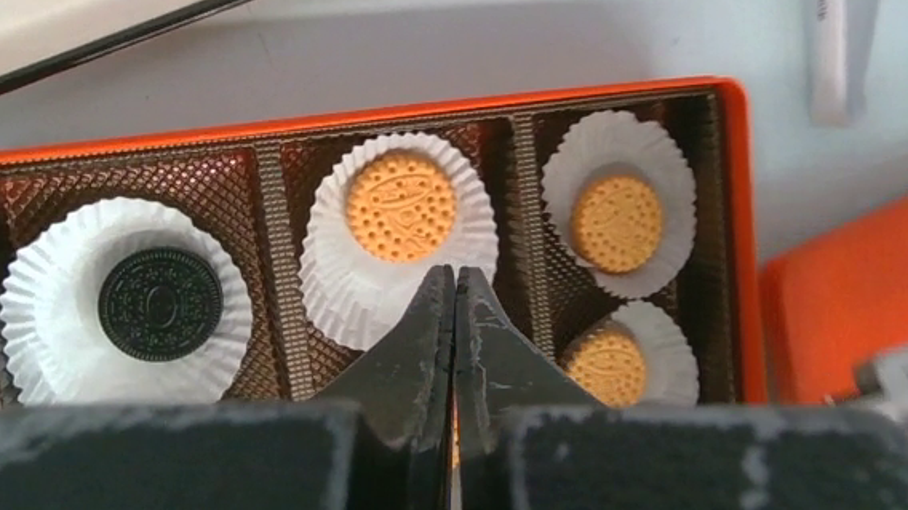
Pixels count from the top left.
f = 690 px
Not the length, the width: how wide is the golden round cookie near (402, 195)? [cm]
Answer:
4.8 centimetres
Compute the depth of the white paper cup near (67, 365) in camera coordinates. [cm]
Answer:
26.3 centimetres
